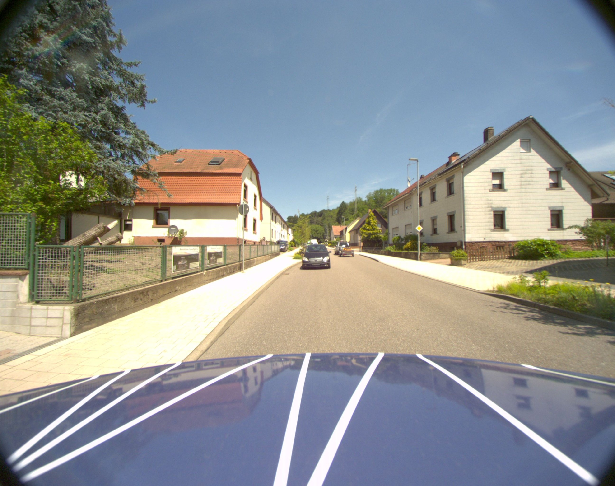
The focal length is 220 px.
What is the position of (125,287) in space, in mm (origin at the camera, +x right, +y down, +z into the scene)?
(-4054, 918, 4771)

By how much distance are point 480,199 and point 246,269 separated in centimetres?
1774

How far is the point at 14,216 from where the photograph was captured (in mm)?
3595

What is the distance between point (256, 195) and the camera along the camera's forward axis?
82.6 feet

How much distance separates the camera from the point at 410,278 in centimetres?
1002

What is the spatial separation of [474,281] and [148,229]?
22.9m

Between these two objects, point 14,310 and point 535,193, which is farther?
point 535,193

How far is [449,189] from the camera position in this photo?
1855 cm

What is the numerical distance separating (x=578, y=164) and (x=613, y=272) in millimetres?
12818

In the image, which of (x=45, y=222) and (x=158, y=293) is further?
(x=158, y=293)

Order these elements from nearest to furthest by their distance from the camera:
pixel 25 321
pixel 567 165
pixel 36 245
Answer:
pixel 25 321 < pixel 36 245 < pixel 567 165

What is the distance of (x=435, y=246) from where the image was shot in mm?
20551

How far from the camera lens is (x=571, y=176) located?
53.6ft

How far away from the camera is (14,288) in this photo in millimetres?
3183

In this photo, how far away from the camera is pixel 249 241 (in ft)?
73.8

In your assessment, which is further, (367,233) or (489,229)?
(367,233)

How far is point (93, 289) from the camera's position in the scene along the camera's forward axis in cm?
439

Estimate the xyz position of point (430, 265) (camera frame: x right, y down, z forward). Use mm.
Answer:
(8149, 1351, 14507)

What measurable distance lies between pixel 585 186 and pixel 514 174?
535cm

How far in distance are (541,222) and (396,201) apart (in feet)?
45.2

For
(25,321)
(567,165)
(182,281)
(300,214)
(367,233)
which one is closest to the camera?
(25,321)

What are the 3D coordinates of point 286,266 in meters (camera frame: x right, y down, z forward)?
(-1.60, 1.50, 15.40)

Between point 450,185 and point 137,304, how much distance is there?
861 inches
